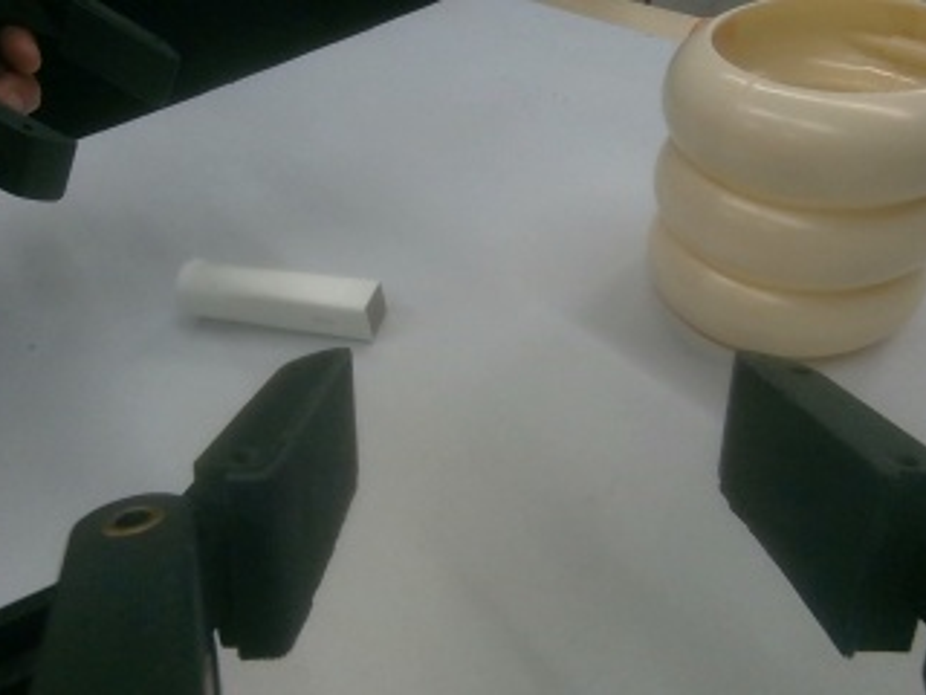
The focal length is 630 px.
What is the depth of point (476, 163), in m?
0.362
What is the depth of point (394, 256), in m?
0.309
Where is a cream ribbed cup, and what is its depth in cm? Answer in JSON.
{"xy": [831, 175], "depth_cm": 17.9}
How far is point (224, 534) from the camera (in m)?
0.067
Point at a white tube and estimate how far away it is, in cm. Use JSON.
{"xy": [282, 299], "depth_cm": 26.5}
